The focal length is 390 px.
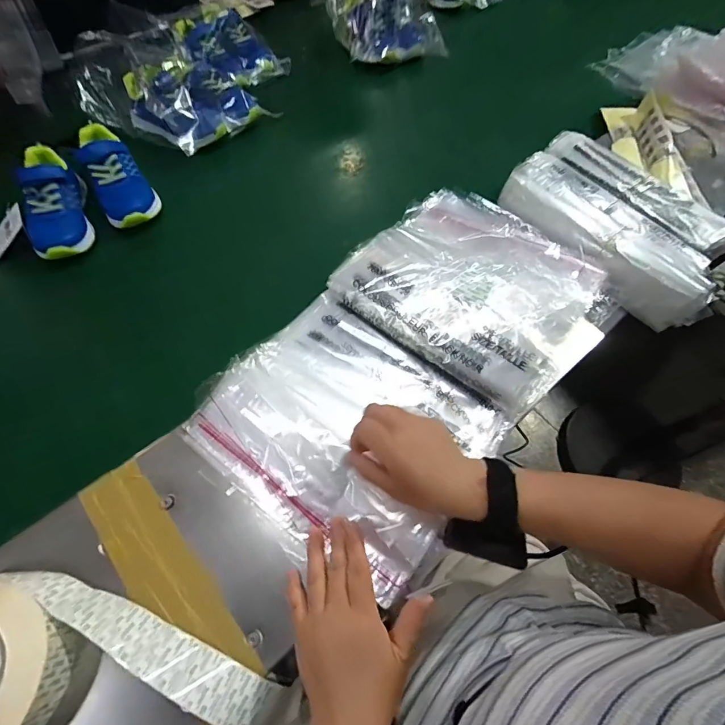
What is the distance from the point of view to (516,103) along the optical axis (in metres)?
0.797

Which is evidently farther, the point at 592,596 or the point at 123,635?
the point at 592,596

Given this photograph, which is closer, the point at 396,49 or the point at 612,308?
the point at 612,308

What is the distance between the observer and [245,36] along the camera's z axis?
74.6 cm

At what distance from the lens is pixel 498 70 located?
2.770ft

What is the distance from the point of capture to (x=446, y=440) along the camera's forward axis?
1.107ft

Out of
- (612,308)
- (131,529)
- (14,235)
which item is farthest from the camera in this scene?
(14,235)

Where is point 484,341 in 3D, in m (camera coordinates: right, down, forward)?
(0.136, -0.023, 0.437)

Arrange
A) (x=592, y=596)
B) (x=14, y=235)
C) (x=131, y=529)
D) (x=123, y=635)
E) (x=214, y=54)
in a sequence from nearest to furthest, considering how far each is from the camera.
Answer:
(x=123, y=635)
(x=131, y=529)
(x=592, y=596)
(x=14, y=235)
(x=214, y=54)

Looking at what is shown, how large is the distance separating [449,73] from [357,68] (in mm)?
196

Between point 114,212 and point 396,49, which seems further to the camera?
point 396,49

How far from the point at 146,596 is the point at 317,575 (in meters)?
0.155

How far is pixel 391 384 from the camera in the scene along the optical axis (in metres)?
0.442

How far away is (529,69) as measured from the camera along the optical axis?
83.5cm

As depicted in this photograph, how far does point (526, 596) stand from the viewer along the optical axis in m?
0.389

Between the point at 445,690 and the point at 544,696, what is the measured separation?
0.178 m

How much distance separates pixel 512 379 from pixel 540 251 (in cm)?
17.8

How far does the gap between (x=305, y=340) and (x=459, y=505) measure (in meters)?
0.256

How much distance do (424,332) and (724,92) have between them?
88.9 centimetres

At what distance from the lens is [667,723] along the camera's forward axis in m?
0.161

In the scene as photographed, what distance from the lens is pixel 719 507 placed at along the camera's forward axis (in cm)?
30.6

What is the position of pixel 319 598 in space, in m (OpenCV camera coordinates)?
(-0.036, 0.196, 0.325)

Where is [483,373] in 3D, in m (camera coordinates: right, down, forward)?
(0.134, 0.012, 0.435)
